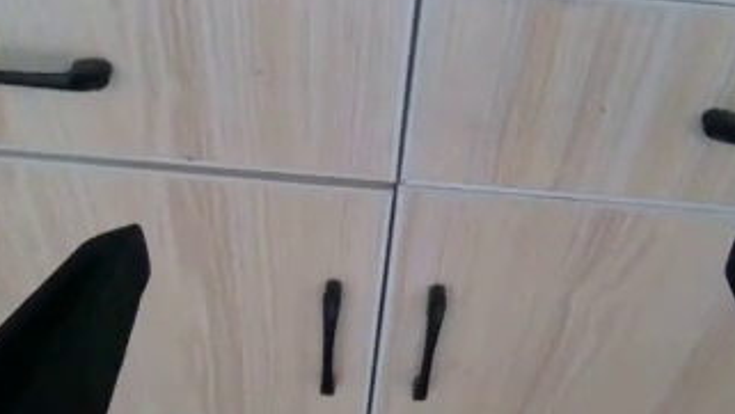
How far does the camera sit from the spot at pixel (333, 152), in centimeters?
43.3 cm
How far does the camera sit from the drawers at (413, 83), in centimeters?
39.9 cm
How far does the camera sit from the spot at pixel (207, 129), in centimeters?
43.0 cm
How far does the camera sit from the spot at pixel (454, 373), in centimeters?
57.3 cm
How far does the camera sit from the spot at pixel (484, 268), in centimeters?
48.9 cm
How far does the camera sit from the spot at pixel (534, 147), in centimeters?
42.1 cm
